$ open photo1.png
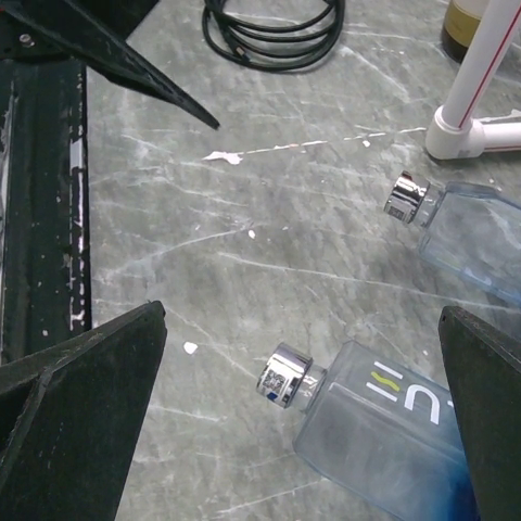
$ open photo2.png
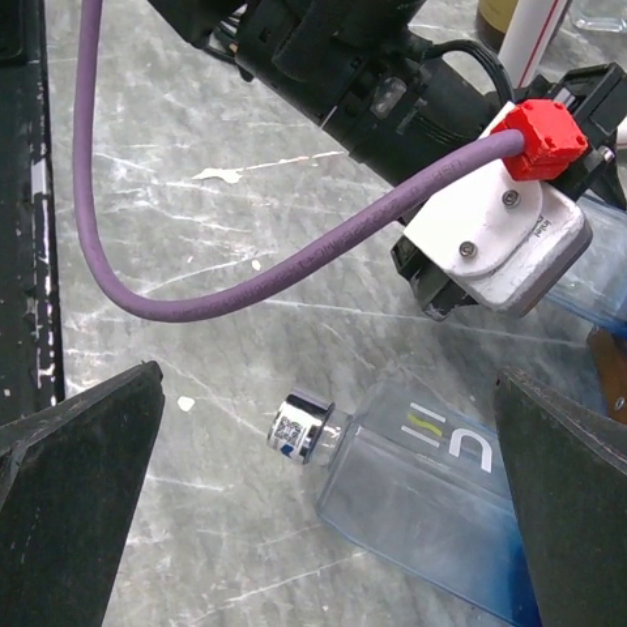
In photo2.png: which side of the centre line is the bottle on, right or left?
right
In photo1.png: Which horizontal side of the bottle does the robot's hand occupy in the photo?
left
